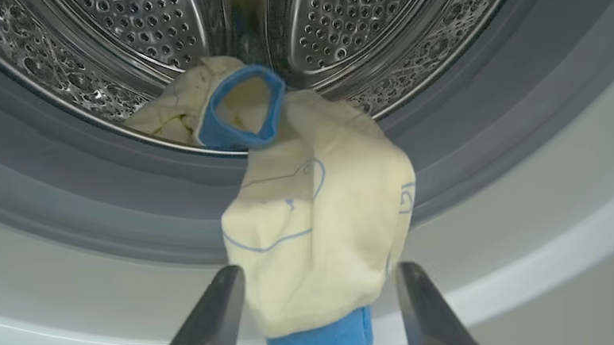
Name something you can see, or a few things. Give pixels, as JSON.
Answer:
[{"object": "grey seal", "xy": [3, 174]}, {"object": "yellow garment", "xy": [313, 246]}, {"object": "drum", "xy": [122, 15]}]

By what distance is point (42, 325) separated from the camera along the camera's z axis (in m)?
0.182

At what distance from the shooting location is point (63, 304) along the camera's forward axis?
0.595 ft

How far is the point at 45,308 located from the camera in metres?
0.179

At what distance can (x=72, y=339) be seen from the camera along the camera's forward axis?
0.187m
